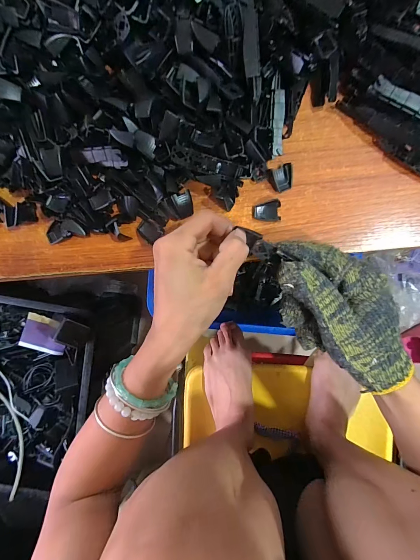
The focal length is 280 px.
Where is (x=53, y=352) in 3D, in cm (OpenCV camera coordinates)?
(-35.1, 16.2, 62.7)

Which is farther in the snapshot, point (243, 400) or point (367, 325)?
point (243, 400)

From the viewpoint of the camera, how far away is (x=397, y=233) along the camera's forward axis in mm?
248

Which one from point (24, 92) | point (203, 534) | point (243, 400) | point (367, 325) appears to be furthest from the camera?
point (243, 400)

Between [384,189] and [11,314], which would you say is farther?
[11,314]

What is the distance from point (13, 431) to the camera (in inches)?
25.52

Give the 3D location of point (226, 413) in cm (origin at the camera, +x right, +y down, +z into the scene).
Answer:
(2.6, 20.4, 42.5)

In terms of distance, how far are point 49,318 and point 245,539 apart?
1.944 ft

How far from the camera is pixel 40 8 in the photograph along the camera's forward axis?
20.8 centimetres

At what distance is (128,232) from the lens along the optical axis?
0.873 feet

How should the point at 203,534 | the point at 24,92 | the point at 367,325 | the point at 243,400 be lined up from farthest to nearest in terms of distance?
the point at 243,400 > the point at 24,92 > the point at 367,325 > the point at 203,534

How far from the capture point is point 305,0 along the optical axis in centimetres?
20.0

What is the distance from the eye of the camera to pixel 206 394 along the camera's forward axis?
0.455 meters

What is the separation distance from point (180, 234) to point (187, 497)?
0.585 ft

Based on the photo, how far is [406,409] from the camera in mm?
230

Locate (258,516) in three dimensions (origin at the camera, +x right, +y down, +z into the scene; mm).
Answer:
(35, 171, 202)

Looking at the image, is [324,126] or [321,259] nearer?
[321,259]

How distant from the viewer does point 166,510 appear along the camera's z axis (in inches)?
6.75

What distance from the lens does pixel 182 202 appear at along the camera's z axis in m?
0.252

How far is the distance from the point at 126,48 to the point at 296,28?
5.24 inches

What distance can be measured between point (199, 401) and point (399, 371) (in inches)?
12.67

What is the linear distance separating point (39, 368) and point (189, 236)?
605 mm

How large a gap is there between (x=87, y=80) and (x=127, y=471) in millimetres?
344
